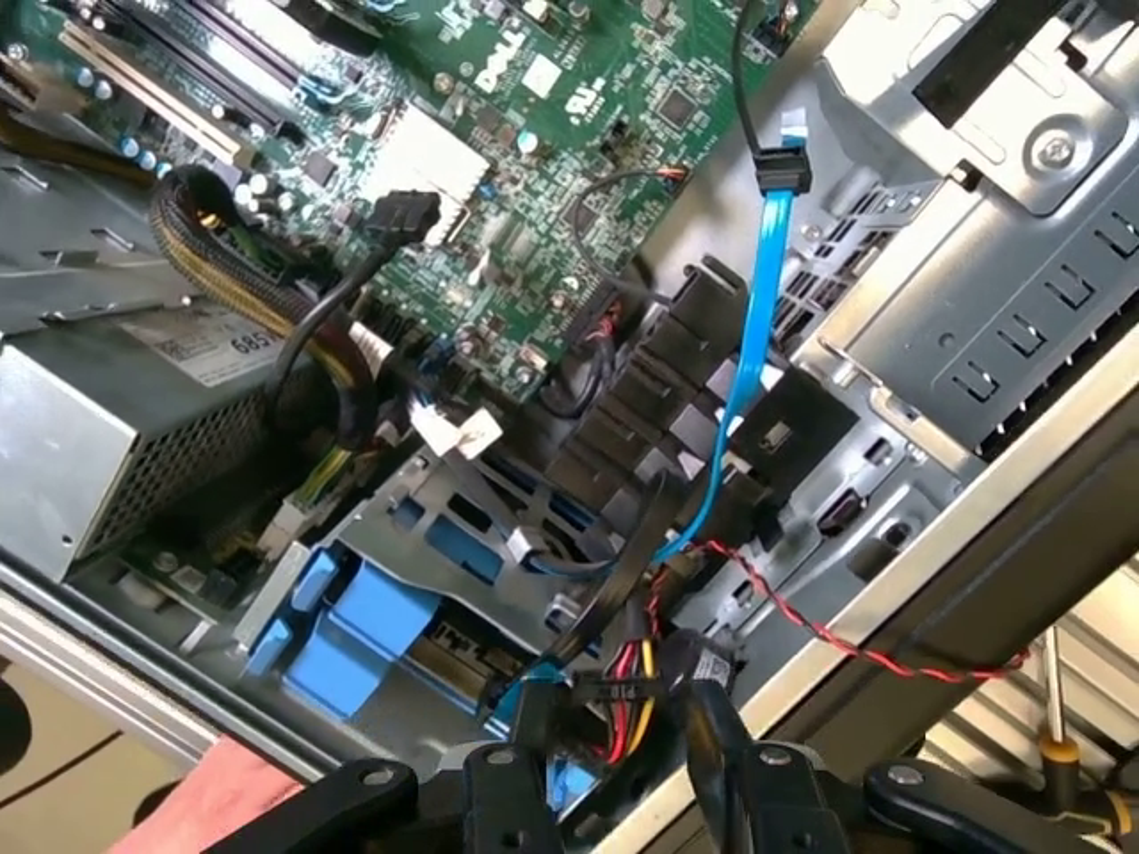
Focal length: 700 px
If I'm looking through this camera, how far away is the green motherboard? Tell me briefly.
Approximately 29.5cm.
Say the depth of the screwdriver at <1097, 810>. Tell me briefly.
Close to 37.2cm.
